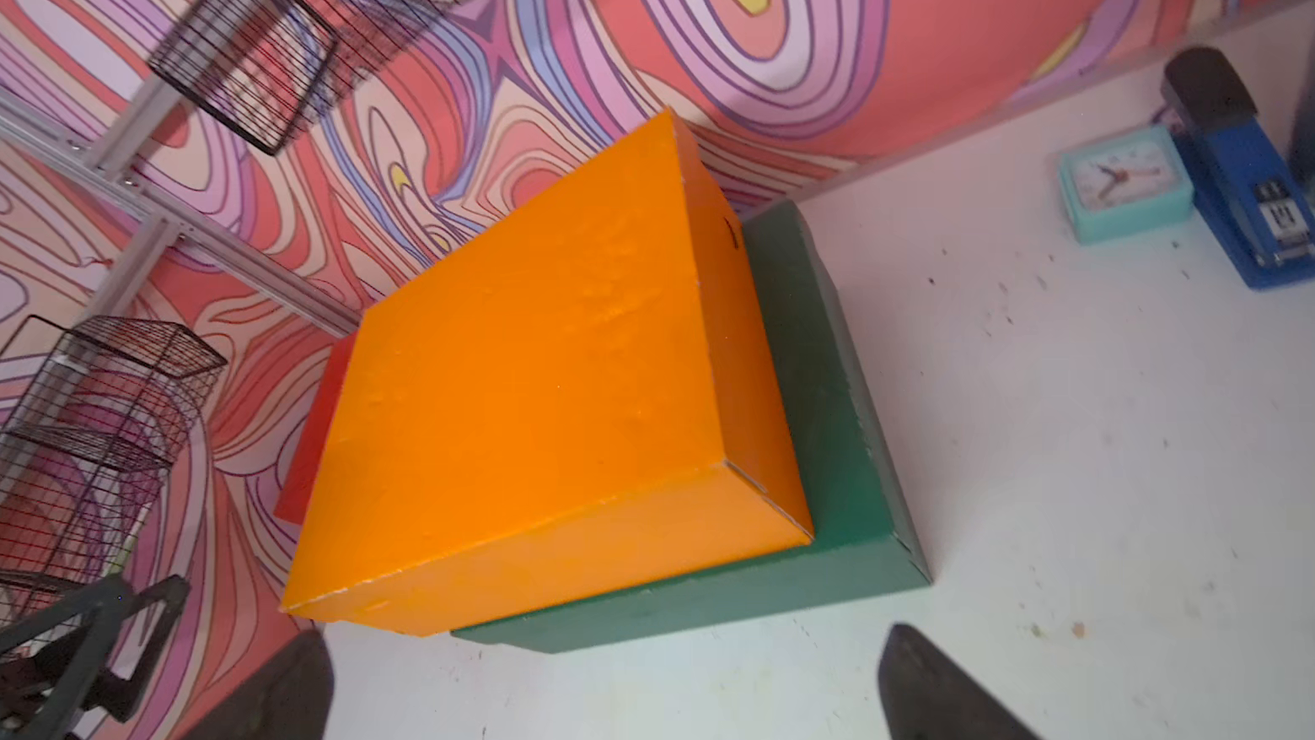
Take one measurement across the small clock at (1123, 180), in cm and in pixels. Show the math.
Real span: about 6.9 cm
Edge pixels: (1111, 135), (1137, 231)
Apparent span = sqrt((1137 - 1111)^2 + (231 - 135)^2) = 99 px
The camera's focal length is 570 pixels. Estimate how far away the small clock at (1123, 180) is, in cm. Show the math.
Distance = focal length * real span / apparent span = 570 * 6.9 / 99 = 39.7 cm
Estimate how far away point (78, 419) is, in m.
0.64
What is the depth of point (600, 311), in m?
0.32
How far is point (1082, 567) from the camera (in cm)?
33.3
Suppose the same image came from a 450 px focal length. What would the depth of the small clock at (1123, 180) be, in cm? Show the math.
Distance = focal length * real span / apparent span = 450 * 6.9 / 99 = 31.4 cm
